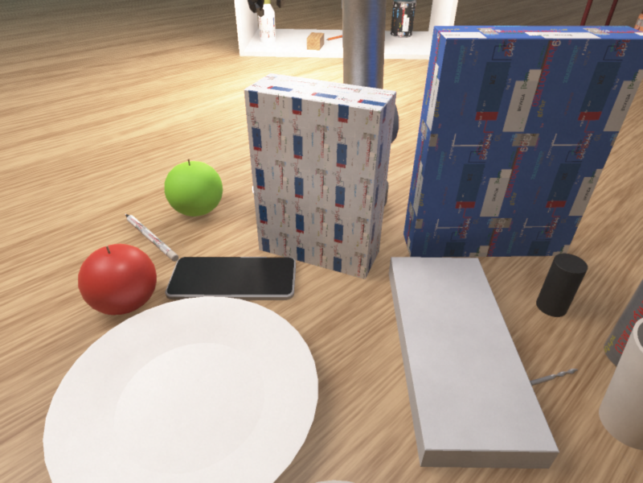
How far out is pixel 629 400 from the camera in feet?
1.235

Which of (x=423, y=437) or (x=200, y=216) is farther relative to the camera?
(x=200, y=216)

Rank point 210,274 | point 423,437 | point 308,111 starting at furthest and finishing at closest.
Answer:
1. point 210,274
2. point 308,111
3. point 423,437

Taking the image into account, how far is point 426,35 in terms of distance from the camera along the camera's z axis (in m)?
1.541

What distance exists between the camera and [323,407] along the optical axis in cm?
42.9

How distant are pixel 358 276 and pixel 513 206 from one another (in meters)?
0.212

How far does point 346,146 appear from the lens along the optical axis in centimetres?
47.5

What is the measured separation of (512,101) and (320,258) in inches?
11.22

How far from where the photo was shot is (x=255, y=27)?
155.8cm

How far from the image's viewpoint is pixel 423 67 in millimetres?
1298

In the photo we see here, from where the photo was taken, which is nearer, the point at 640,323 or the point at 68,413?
the point at 640,323

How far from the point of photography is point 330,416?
421 mm

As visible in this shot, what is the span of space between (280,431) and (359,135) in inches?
11.53

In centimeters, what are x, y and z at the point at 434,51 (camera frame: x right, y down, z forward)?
(12.1, -20.3, 48.2)

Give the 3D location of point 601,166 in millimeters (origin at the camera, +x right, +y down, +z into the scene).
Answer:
(330, -89, 531)

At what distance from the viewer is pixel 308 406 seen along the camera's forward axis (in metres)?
0.406

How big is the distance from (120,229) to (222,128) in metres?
0.371
